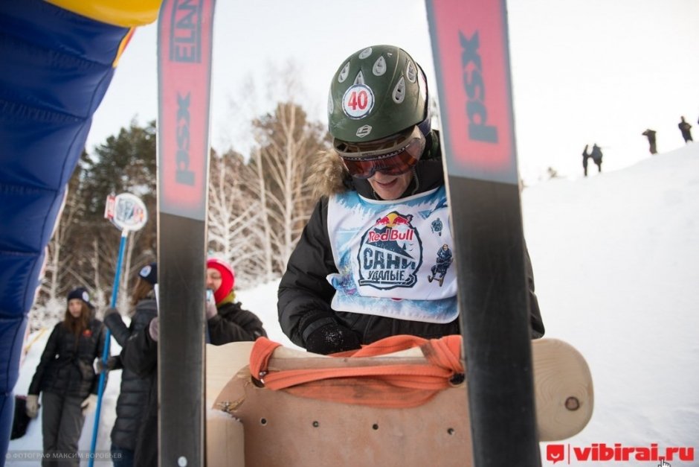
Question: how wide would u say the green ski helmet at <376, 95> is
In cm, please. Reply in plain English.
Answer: Measured across, the green ski helmet at <376, 95> comes to 22.9 centimetres.

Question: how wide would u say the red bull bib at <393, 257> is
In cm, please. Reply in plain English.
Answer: Measured across, the red bull bib at <393, 257> comes to 39.8 centimetres.

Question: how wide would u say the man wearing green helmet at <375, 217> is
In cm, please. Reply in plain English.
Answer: Measured across, the man wearing green helmet at <375, 217> comes to 56.9 centimetres.

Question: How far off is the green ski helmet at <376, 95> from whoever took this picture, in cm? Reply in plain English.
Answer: The green ski helmet at <376, 95> is at a depth of 144.7 centimetres.

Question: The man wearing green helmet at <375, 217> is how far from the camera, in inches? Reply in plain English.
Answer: Looking through the camera, the man wearing green helmet at <375, 217> is about 62.1 inches away.

